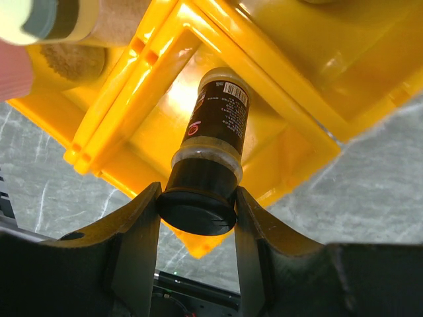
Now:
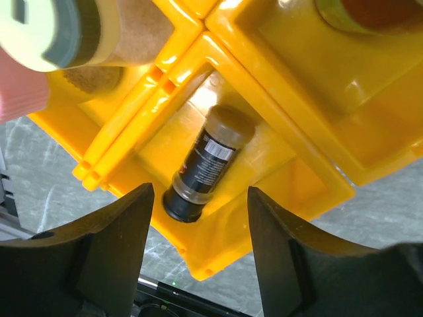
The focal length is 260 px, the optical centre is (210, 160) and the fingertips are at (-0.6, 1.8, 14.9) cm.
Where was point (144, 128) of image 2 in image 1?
[131, 103]
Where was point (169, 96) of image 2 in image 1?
[153, 68]
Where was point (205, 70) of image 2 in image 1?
[188, 45]
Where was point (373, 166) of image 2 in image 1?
[355, 118]
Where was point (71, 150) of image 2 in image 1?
[61, 138]
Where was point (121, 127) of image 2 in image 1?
[108, 104]
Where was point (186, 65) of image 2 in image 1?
[166, 34]
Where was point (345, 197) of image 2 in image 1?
[332, 156]
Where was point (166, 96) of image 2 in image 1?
[149, 67]
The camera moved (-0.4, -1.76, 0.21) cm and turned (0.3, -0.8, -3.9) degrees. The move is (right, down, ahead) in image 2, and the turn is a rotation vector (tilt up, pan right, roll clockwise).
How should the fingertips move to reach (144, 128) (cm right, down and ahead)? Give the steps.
In image 1: (131, 103)
Lens distortion: small
Corrected for the turn = (131, 103) rotated by (-0.3, 0.8, 3.9) degrees = (139, 100)
Parallax in y = 100 - 128 = -28 px
Pixels from centre = 100 - 160 = -60 px
Depth = (focal length * move down - pixels from centre * move ahead) / parallax = (260 * (-1.76) - (-60) * 0.21) / (-28) = (-457.6 - (-12.6)) / (-28) = -445 / (-28) = 15.9 cm
Right of the camera = (x - centre x) * depth / focal length = (144 - 210) * 15.9 / 260 = -4.0 cm
Down from the camera = (y - centre y) * depth / focal length = (128 - 160) * 15.9 / 260 = -2.0 cm
From the fingertips = (right, down, depth) - fingertips = (-4.0, -2.0, 15.9) - (-0.6, 1.8, 14.9) = (-3.4, -3.8, 1.0) cm
Would the fingertips close on that exact spot? no
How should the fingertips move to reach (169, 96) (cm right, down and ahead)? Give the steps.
In image 1: (153, 68)
Lens distortion: small
Corrected for the turn = (153, 68) rotated by (-0.3, 0.8, 3.9) degrees = (163, 66)
Parallax in y = 66 - 96 = -30 px
Pixels from centre = 66 - 160 = -94 px
Depth = (focal length * move down - pixels from centre * move ahead) / parallax = (260 * (-1.76) - (-94) * 0.21) / (-30) = (-457.6 - (-19.74)) / (-30) = -437.86 / (-30) = 14.6 cm
Right of the camera = (x - centre x) * depth / focal length = (169 - 210) * 14.6 / 260 = -2.3 cm
Down from the camera = (y - centre y) * depth / focal length = (96 - 160) * 14.6 / 260 = -3.6 cm
From the fingertips = (right, down, depth) - fingertips = (-2.3, -3.6, 14.6) - (-0.6, 1.8, 14.9) = (-1.7, -5.4, -0.3) cm
Would the fingertips close on that exact spot? no
